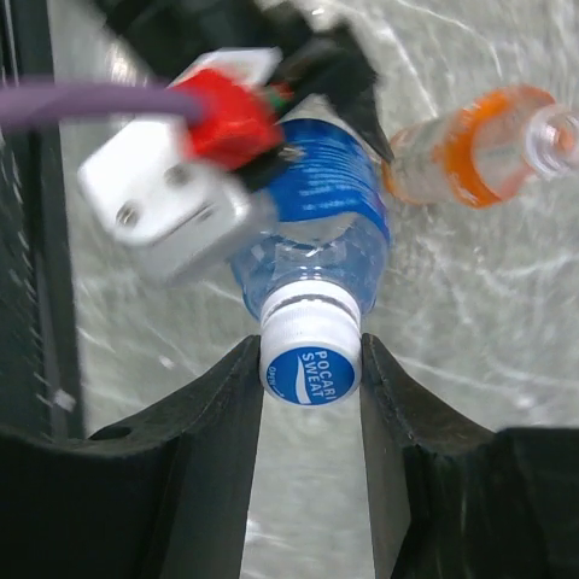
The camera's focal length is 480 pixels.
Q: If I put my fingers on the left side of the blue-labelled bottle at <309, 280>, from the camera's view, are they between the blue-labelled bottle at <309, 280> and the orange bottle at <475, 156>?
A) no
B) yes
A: A
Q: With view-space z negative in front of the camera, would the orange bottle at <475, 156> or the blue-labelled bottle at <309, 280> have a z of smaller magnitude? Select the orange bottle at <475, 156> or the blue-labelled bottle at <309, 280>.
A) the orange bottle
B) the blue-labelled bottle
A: B
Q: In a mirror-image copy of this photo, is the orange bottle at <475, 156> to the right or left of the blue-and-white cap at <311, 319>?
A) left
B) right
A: A
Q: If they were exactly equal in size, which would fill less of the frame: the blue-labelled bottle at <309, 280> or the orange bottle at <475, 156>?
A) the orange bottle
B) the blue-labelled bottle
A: A
